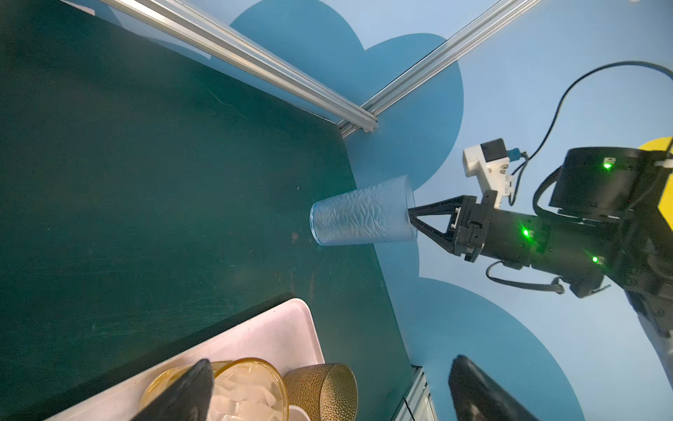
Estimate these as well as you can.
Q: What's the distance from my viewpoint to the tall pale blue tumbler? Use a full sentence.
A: From where the picture was taken, the tall pale blue tumbler is about 0.329 metres away.
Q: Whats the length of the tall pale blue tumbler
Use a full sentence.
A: From one end to the other, the tall pale blue tumbler is roughly 0.157 metres.
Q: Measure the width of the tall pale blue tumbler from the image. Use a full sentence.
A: The width across the tall pale blue tumbler works out to 0.074 metres.
